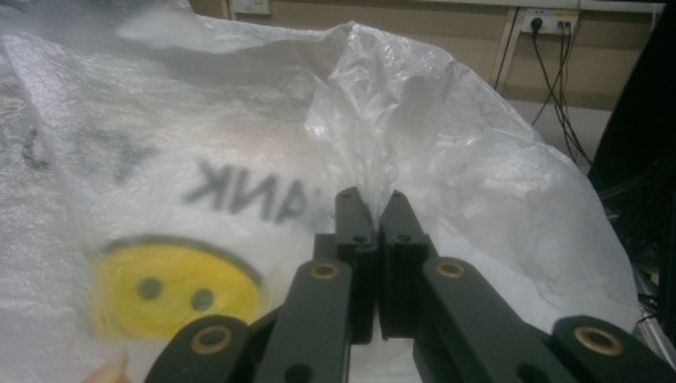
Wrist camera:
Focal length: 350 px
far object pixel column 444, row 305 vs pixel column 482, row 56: Pixel column 482, row 56
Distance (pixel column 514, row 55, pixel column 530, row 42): 7cm
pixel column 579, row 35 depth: 125cm
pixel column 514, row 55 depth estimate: 137cm
